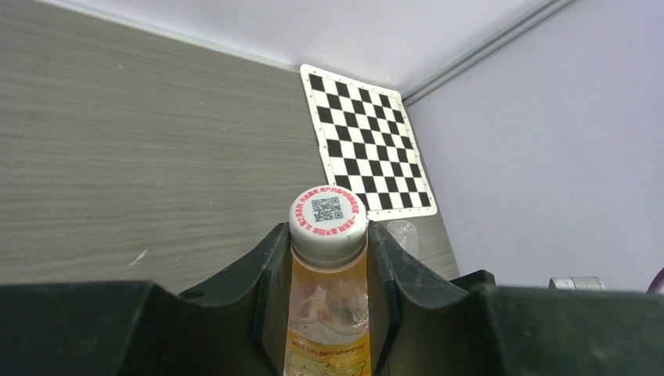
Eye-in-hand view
Which is nearest the camera out of the surface at <608, 235> and the surface at <520, 110>? Use a full sentence.
In this photo, of the surface at <608, 235> and the surface at <520, 110>, the one closer to the camera is the surface at <608, 235>.
Which is nearest the camera out of the surface at <236, 177> and the surface at <12, 211>? Use a full sentence.
In this photo, of the surface at <236, 177> and the surface at <12, 211>, the one closer to the camera is the surface at <12, 211>.
Which is nearest the camera out of the surface at <371, 241> and the surface at <402, 278>? Use a full sentence.
In this photo, of the surface at <371, 241> and the surface at <402, 278>, the one closer to the camera is the surface at <402, 278>.
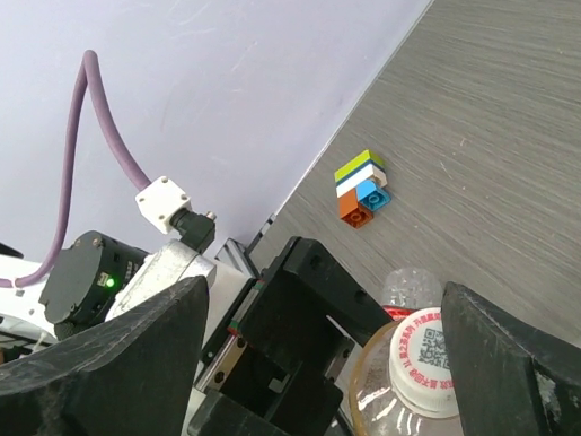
Which is nearest the camera out of the surface at <436, 188> and the surface at <158, 111>? Use a full sentence.
In this photo, of the surface at <436, 188> and the surface at <158, 111>, the one closer to the camera is the surface at <436, 188>.
Which is nearest the camera out of the surface at <16, 127> and the surface at <580, 382>? Use a full sentence.
In this photo, of the surface at <16, 127> and the surface at <580, 382>, the one closer to the camera is the surface at <580, 382>.
Which is nearest the camera out of the surface at <491, 374> and the surface at <315, 291>? Use a full sentence.
In this photo, of the surface at <491, 374> and the surface at <315, 291>, the one closer to the camera is the surface at <491, 374>.
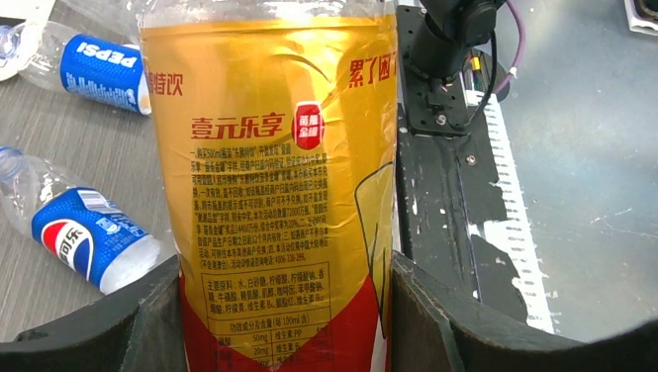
Which is nearest the camera out of the surface at <478, 225> and the surface at <254, 244>? Use a full sentence.
In this photo, of the surface at <478, 225> and the surface at <254, 244>, the one closer to the camera is the surface at <254, 244>.
Which is nearest the camera out of the surface at <575, 7> and the surface at <501, 118>? Use a full sentence.
In this photo, of the surface at <575, 7> and the surface at <501, 118>, the one closer to the camera is the surface at <501, 118>.
Which is nearest the camera out of the surface at <390, 217> and the surface at <15, 90>? Use a full sentence.
In this photo, of the surface at <390, 217> and the surface at <15, 90>, the one closer to the camera is the surface at <390, 217>.
